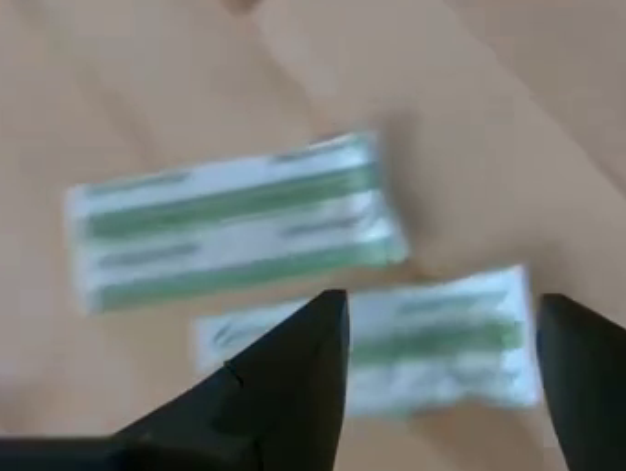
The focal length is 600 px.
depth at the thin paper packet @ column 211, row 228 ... 16 centimetres
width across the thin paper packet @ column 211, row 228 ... 3 centimetres
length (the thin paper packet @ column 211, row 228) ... 9 centimetres
